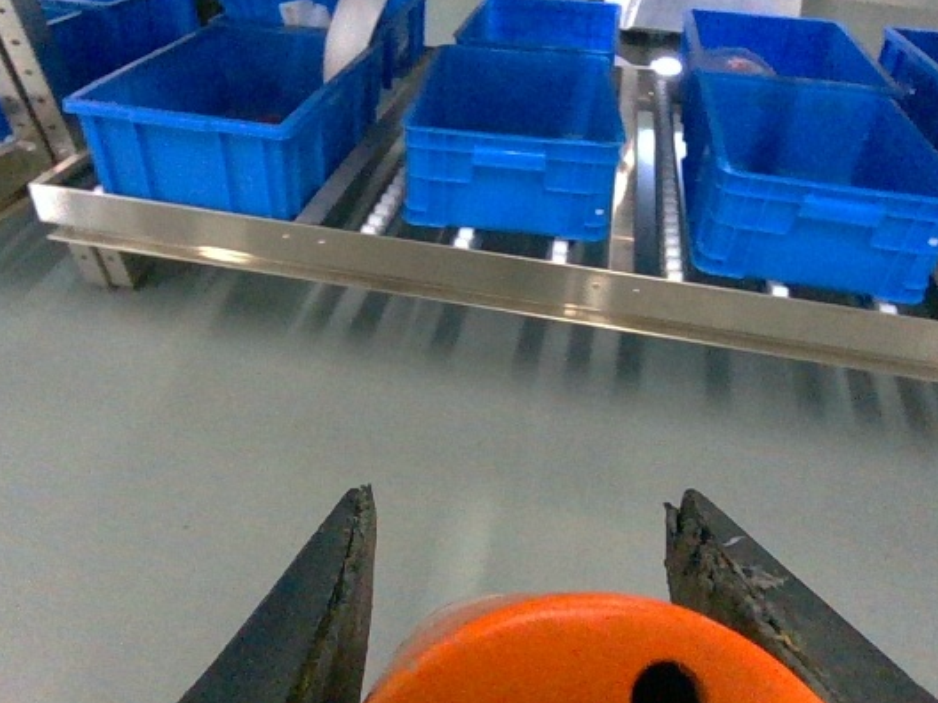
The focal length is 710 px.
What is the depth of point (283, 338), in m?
1.410
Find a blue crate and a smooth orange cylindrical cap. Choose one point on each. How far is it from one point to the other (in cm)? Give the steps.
Blue crate: at (516, 180), depth ≈ 104.5 cm
Smooth orange cylindrical cap: at (571, 659), depth ≈ 6.3 cm
Difference in the image plane ≈ 25.4 cm
Depth difference = 104.5 - 6.3 = 98.2 cm
Total distance = sqrt(difference in the image plane^2 + depth difference^2) = sqrt(25.4^2 + 98.2^2) = 101.4 cm
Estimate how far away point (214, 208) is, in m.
1.100
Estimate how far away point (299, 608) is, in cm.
7.3
